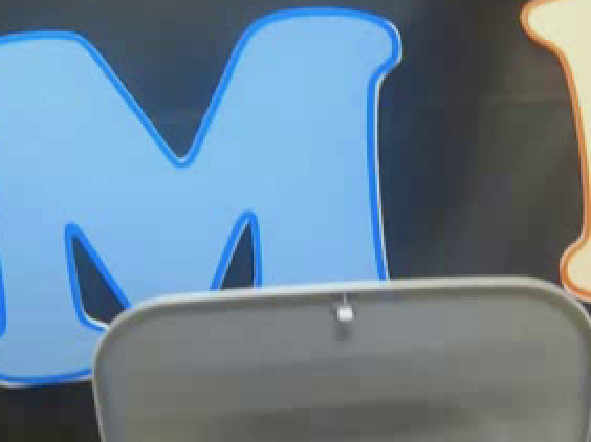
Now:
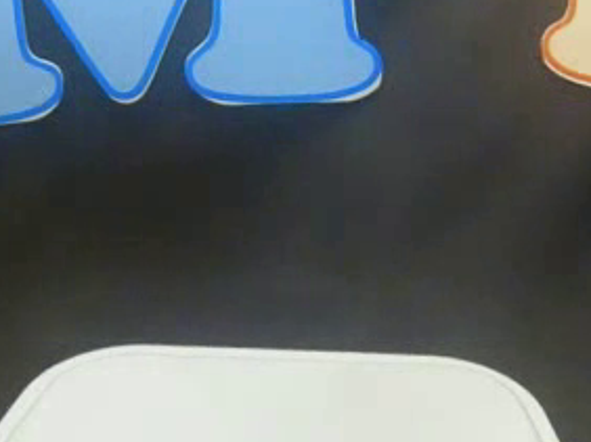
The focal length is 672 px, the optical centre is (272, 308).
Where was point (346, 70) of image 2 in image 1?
hidden
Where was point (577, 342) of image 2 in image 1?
out of view
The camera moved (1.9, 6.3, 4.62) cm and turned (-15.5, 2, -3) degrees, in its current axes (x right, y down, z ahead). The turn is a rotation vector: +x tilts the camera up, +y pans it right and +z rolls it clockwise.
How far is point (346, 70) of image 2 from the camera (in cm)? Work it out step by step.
Same point in image 1: hidden, so can't triangulate
Depth by eye: about 45.8 cm
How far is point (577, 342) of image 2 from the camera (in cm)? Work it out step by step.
Same point in image 1: out of view, so can't triangulate
Depth by eye: about 59.4 cm
